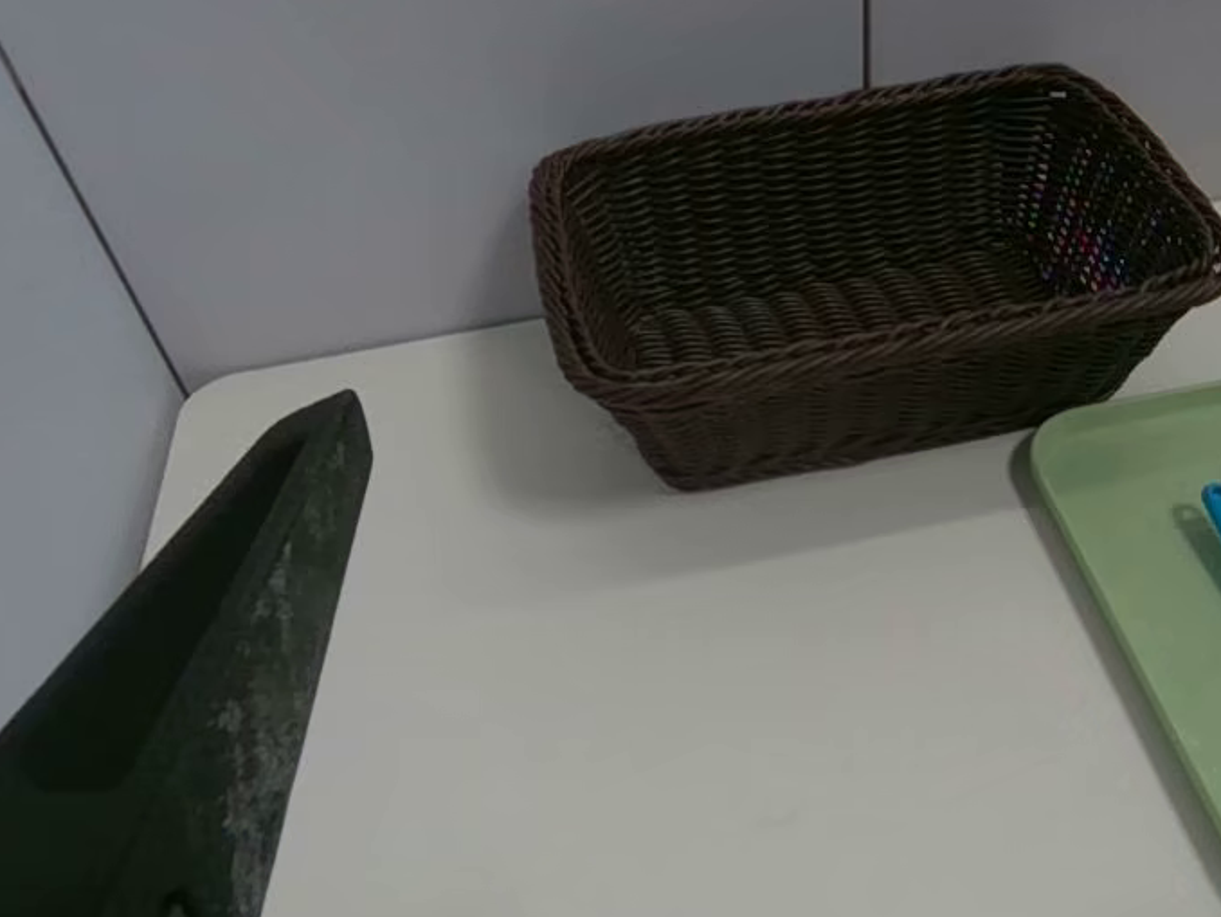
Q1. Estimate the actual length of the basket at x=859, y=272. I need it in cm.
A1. 29.6cm

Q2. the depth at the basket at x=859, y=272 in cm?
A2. 65.3cm

